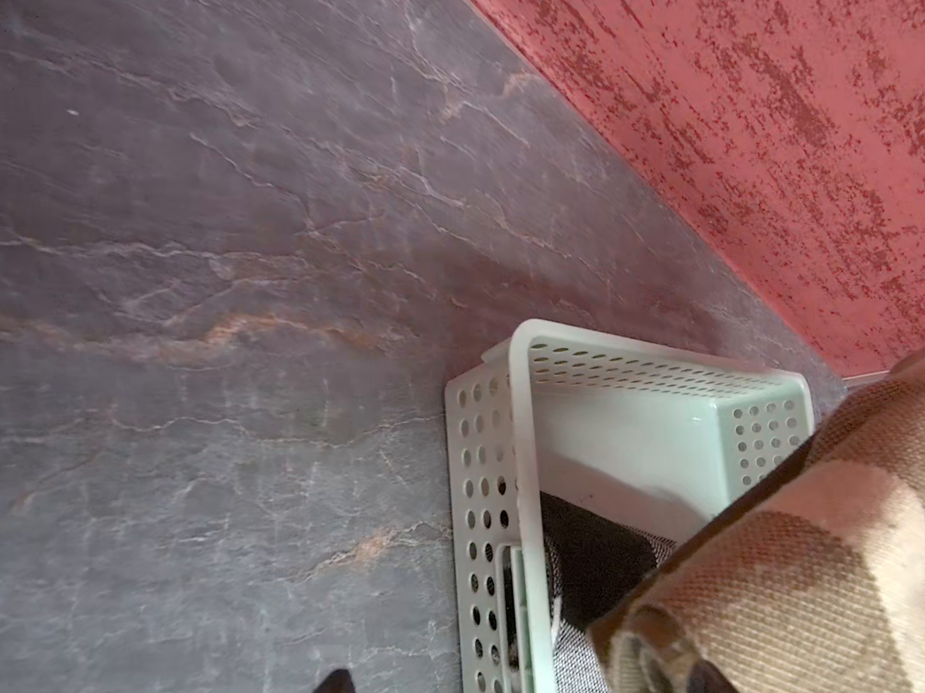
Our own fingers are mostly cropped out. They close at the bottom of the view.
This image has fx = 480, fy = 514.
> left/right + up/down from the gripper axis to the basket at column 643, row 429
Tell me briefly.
Shift 9.9 cm right and 9.8 cm down.
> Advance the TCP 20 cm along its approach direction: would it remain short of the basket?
Yes.
